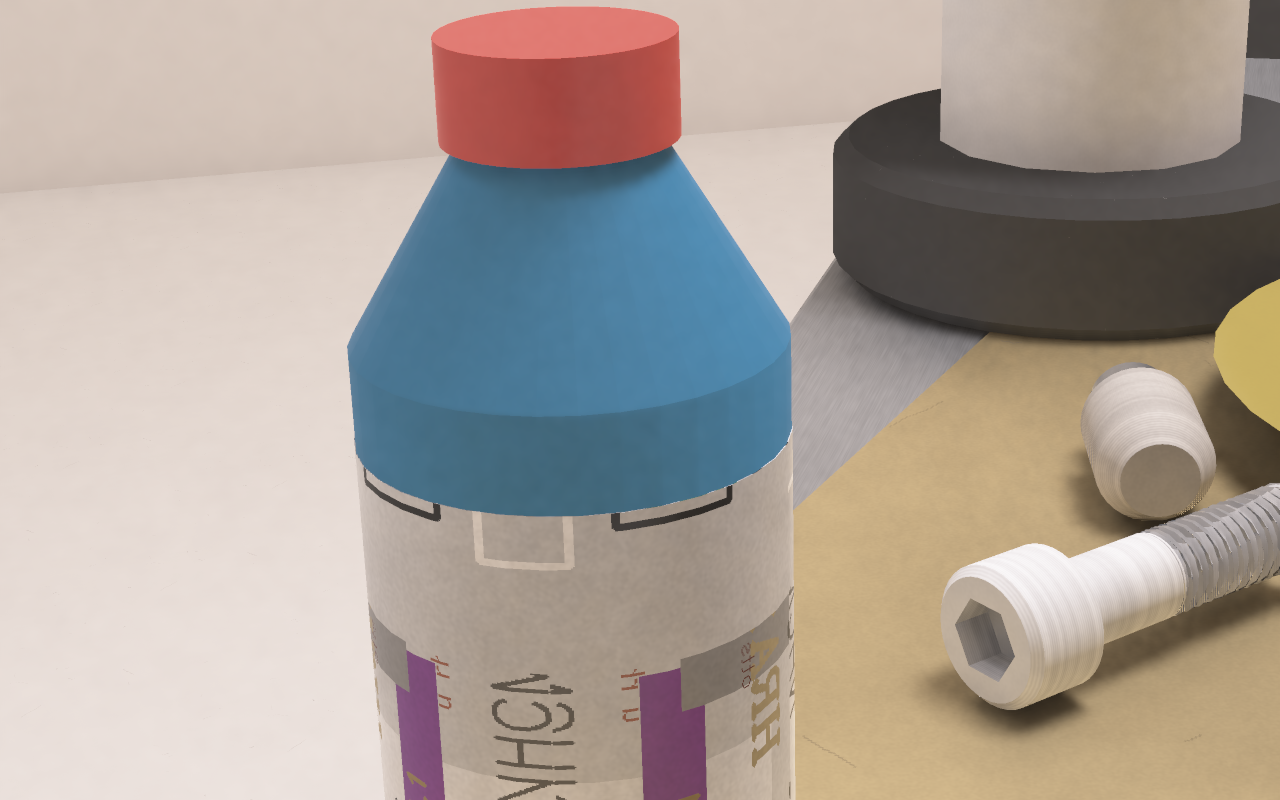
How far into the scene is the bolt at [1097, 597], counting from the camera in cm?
About 37 cm

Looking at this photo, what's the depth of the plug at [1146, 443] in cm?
About 42 cm

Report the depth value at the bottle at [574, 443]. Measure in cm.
About 26 cm

